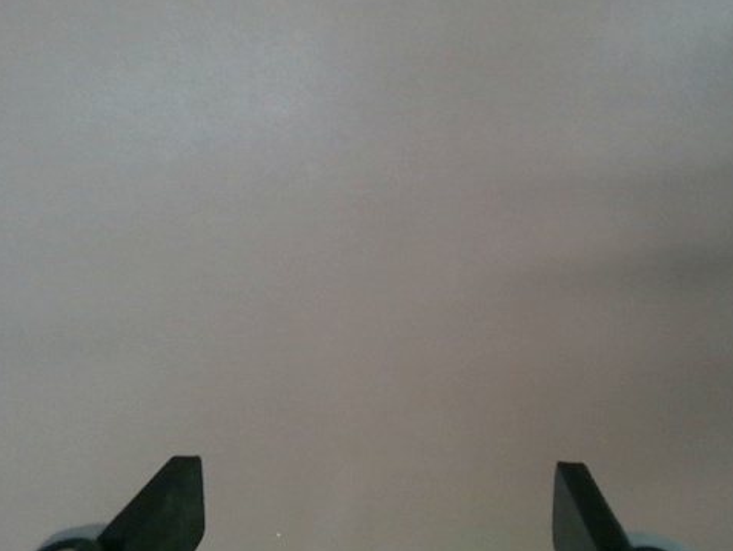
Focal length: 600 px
1. I'm trying to figure out if the surface at (646, 359) or the surface at (199, 516) is closer to the camera. Which?
Of the two, the surface at (646, 359) and the surface at (199, 516), the one nearest the camera is the surface at (199, 516).
2. Quick one: depth of the surface at (669, 190)? A rough figure will do.
Relative to the camera, the surface at (669, 190) sits at a depth of 58 centimeters.
3. Find the depth of the surface at (72, 100). A rough figure will do.
The distance from the camera to the surface at (72, 100) is 63 centimeters.
